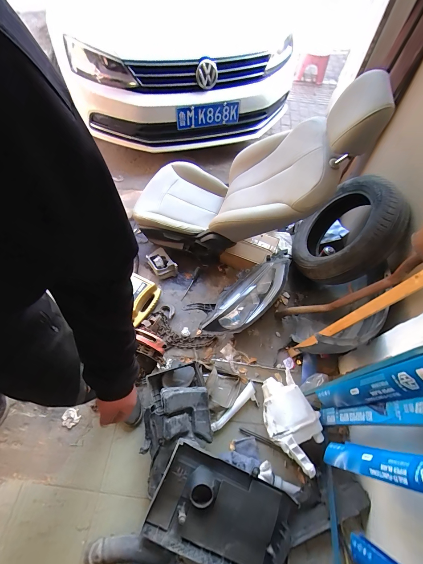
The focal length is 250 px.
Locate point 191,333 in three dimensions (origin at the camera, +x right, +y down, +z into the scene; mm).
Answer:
(-103, 269, 1318)

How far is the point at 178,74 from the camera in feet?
4.894

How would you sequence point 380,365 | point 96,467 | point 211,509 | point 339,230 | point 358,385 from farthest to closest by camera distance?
point 339,230
point 96,467
point 211,509
point 358,385
point 380,365

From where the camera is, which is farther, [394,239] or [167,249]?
[167,249]

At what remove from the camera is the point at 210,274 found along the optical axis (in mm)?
1499

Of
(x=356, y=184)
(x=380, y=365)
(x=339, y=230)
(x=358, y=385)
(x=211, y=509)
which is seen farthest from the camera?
(x=339, y=230)

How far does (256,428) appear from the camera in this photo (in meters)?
1.101

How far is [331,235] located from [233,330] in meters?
0.944

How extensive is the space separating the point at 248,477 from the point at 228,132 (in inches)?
76.66

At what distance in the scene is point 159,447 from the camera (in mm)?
967

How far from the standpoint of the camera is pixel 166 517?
2.804 ft

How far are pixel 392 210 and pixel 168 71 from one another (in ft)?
4.721

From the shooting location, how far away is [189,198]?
1.537m

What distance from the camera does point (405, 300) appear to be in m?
1.034

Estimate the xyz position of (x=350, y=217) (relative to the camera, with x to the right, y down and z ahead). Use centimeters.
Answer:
(86.4, -39.9, 157.6)

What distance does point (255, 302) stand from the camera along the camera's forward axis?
130.2 cm

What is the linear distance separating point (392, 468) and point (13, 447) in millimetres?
1350

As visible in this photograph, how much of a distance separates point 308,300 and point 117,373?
1167 millimetres

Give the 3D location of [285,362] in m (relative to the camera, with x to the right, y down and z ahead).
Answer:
(0.367, 0.403, 1.264)

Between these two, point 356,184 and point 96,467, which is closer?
point 96,467

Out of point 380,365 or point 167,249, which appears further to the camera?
point 167,249

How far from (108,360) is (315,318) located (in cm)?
108.1

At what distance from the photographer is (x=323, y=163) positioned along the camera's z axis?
38.09 inches
